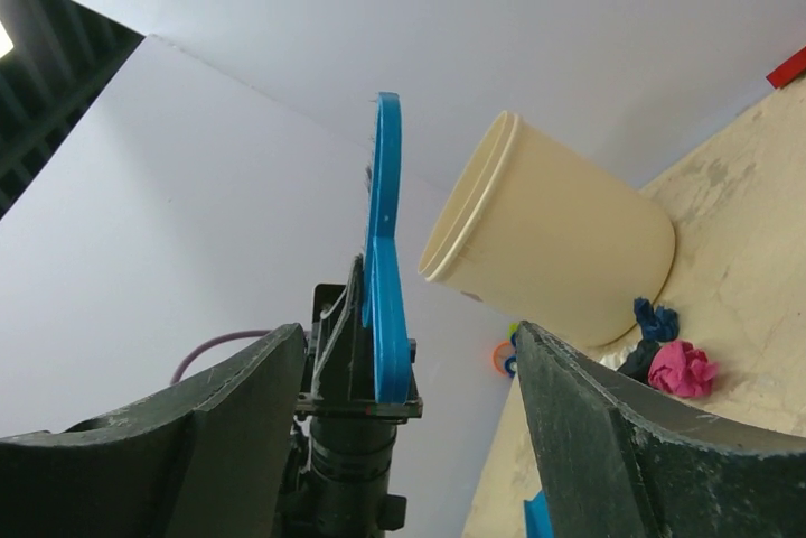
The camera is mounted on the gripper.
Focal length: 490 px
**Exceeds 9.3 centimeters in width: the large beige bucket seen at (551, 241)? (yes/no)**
Yes

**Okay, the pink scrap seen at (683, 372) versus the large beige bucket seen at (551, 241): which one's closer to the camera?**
pink scrap

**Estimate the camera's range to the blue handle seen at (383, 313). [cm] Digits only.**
15.1

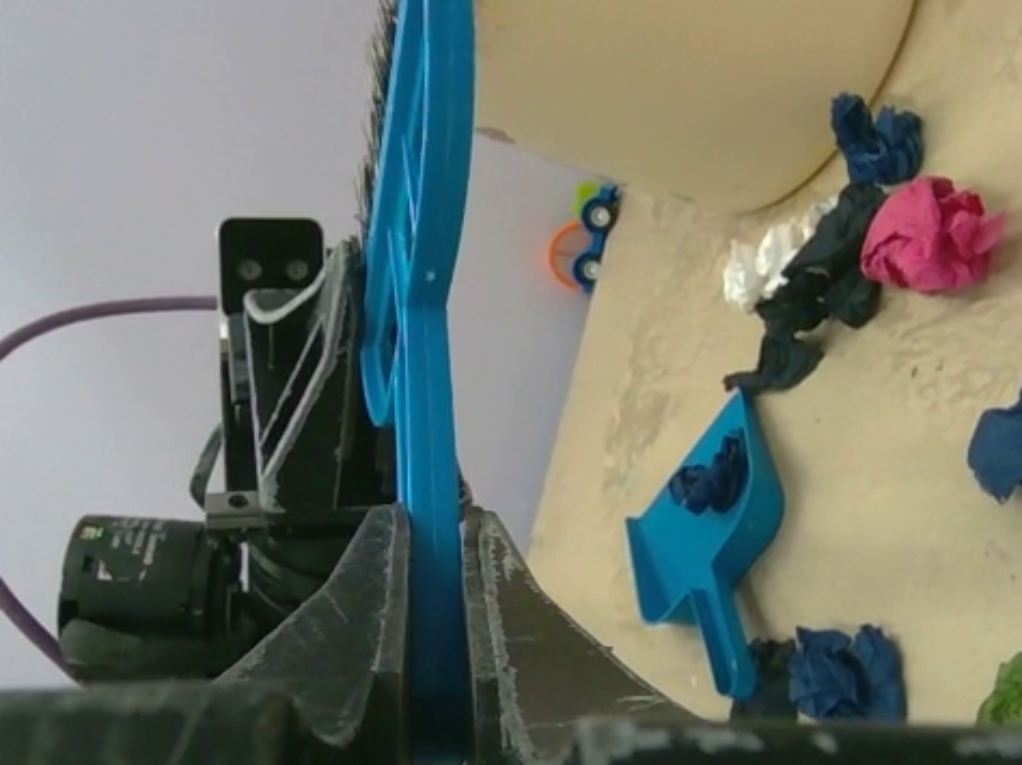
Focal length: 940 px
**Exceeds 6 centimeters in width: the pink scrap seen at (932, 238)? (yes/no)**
No

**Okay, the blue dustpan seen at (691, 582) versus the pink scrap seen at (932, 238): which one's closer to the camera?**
pink scrap

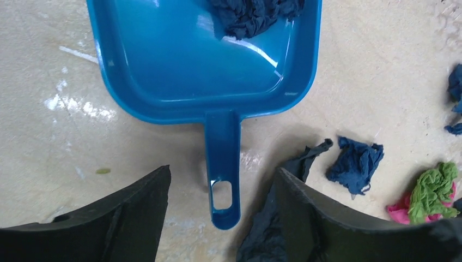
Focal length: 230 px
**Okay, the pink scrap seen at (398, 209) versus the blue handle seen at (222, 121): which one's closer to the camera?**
blue handle

